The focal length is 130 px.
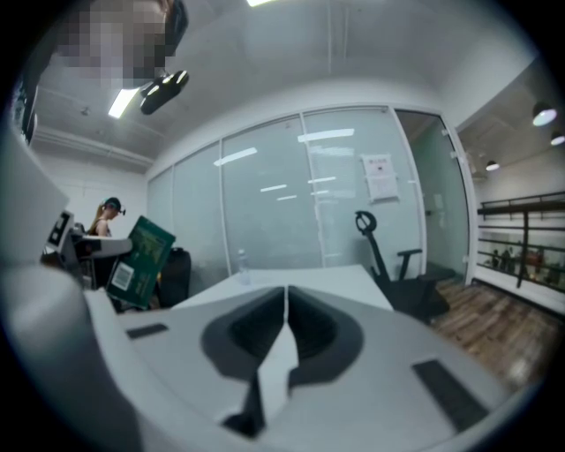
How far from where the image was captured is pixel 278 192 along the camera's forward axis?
1359mm

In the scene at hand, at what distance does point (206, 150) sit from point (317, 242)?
6.506 feet

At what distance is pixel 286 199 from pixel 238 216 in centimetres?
59.3

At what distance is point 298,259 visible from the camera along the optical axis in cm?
130.5

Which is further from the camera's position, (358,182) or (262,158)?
(262,158)

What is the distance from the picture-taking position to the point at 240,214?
1.472m

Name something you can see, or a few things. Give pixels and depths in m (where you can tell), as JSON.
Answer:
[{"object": "pack", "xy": [142, 259]}, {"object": "small bottle", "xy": [240, 261], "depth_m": 0.828}, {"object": "table", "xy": [343, 282], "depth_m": 0.673}]

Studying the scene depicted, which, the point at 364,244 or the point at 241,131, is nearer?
the point at 364,244

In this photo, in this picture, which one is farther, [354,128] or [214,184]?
[214,184]

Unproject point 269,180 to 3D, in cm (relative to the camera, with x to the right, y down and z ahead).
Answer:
(-16.9, -46.7, 138.4)

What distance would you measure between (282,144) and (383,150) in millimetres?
1098

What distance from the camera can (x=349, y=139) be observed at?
1175 millimetres

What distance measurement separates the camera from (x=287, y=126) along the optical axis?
1338 mm

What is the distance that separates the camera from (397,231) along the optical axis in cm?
106.7

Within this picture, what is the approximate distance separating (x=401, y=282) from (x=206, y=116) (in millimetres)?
3436

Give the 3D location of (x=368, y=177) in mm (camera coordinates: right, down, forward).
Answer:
(814, -449, 1134)

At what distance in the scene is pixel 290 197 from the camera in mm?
1327

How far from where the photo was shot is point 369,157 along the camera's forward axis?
1.125 metres
